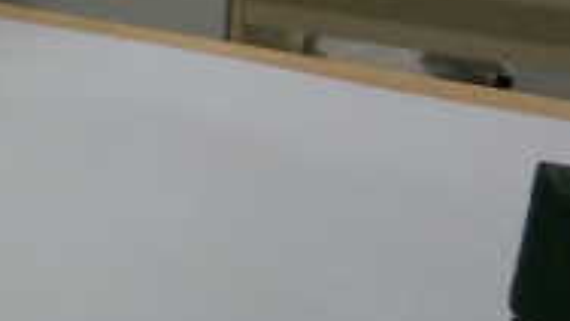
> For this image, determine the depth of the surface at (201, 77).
The distance from the camera to the surface at (201, 77) is 45.4 centimeters.
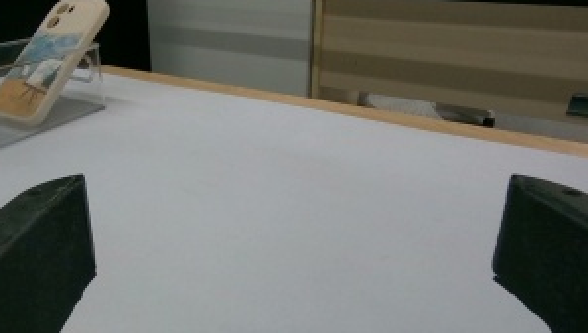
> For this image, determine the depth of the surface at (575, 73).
The distance from the camera to the surface at (575, 73) is 128.5 centimeters.
